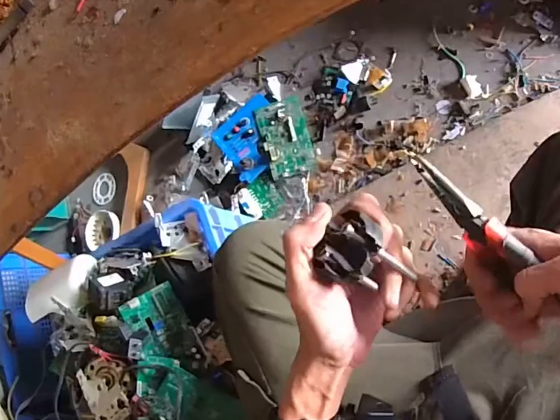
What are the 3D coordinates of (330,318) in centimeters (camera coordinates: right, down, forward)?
(3.3, 7.2, 28.8)

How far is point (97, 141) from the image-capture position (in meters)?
0.36

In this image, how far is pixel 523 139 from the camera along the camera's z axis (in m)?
0.87

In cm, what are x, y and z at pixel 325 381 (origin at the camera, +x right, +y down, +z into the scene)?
(3.2, 12.6, 30.8)

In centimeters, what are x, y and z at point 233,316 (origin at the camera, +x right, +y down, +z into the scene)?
(-5.7, 12.6, 52.1)

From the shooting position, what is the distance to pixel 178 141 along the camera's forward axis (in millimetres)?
1171

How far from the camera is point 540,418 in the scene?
0.33 m

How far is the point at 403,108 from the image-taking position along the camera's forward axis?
0.99m

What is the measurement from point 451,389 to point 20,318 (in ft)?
3.58

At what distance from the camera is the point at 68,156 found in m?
0.37

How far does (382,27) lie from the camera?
1.05 metres

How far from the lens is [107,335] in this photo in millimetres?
672

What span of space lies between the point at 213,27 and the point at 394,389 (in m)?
0.36

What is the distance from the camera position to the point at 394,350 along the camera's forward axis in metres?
0.43
